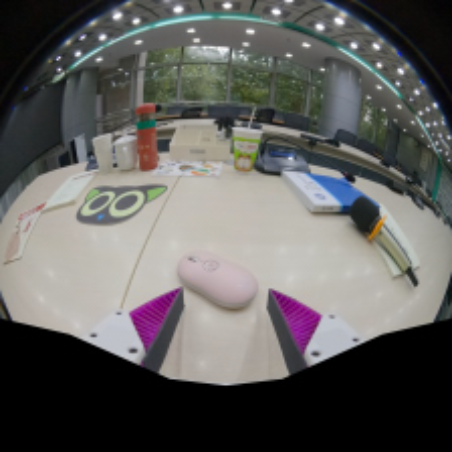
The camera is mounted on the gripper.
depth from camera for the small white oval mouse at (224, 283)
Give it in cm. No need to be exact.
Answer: roughly 19 cm
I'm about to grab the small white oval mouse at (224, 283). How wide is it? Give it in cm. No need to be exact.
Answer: roughly 5 cm
